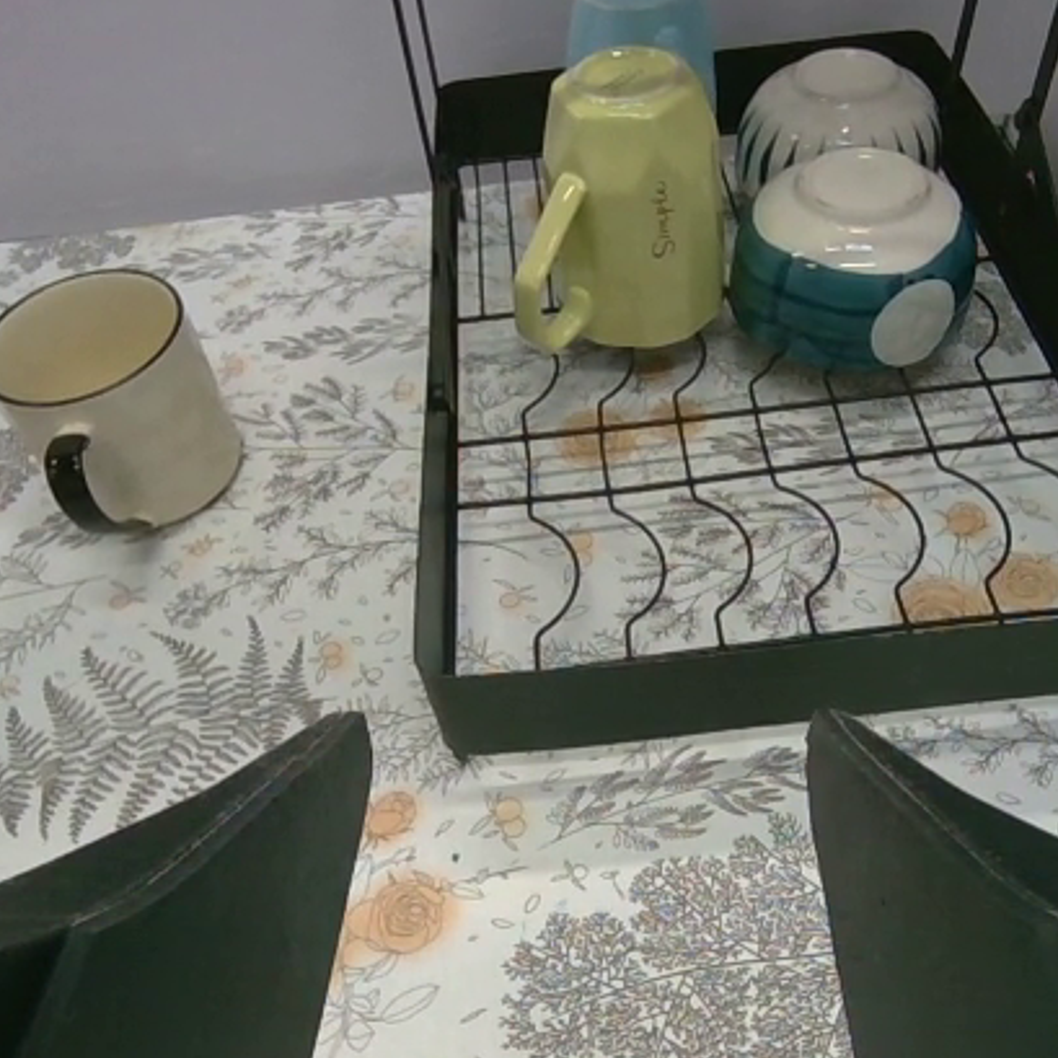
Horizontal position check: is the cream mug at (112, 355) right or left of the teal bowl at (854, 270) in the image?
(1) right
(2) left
(2) left
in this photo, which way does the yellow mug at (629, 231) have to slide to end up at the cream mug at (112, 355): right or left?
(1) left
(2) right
(1) left
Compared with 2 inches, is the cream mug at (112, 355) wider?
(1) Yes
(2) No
(1) Yes
